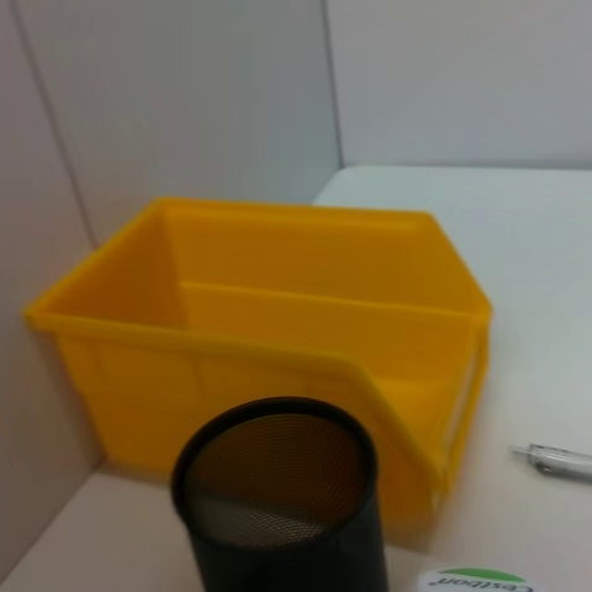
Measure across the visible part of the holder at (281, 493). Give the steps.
Physical size ≈ 8.0 cm
Opposite edges: (172, 494), (378, 494)
Size in pixels = 378 - 172 = 206 px
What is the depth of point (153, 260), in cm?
47.9
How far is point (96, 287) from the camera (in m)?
0.429
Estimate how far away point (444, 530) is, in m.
0.389
